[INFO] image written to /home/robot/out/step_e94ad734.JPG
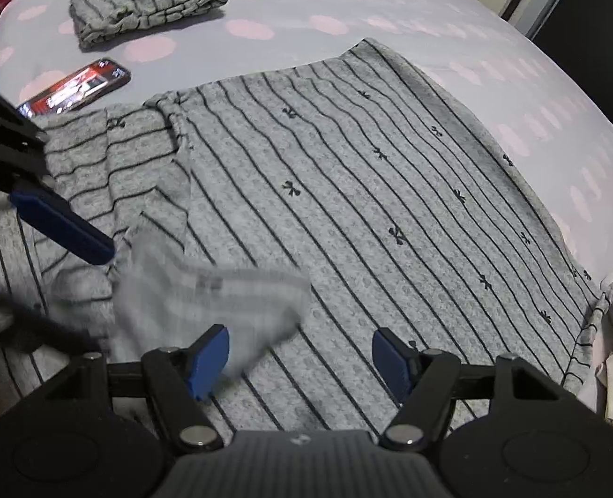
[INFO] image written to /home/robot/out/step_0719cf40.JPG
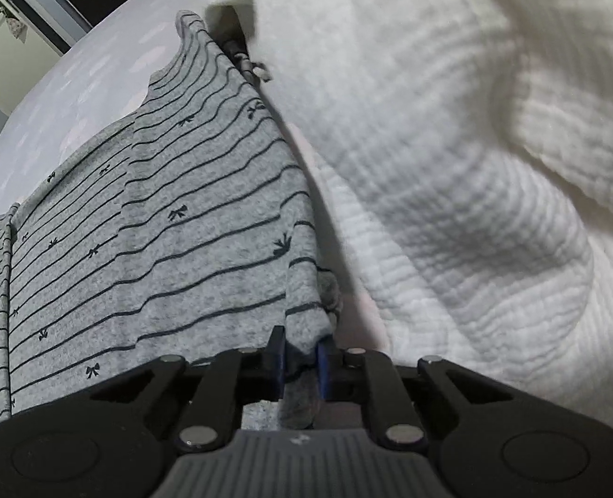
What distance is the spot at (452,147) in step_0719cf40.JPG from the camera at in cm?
roughly 7.1 centimetres
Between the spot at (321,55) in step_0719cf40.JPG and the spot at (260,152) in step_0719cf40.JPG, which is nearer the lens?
the spot at (321,55) in step_0719cf40.JPG
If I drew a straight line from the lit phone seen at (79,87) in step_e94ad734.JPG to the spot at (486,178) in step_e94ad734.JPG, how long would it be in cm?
roughly 50.8 centimetres
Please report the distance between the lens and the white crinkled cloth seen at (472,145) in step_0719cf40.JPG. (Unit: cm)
roughly 7.0 centimetres
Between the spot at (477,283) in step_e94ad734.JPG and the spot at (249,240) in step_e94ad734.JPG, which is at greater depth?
the spot at (477,283) in step_e94ad734.JPG
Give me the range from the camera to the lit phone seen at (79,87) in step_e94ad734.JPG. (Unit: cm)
roughly 30.5 centimetres
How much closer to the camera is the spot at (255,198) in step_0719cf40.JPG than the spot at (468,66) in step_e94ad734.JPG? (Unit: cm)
37.3 centimetres
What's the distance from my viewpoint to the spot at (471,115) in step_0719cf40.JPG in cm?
roughly 6.7 centimetres
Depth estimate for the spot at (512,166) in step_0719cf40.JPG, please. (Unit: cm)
roughly 7.7 centimetres
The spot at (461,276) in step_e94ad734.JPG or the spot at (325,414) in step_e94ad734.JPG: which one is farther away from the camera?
the spot at (461,276) in step_e94ad734.JPG
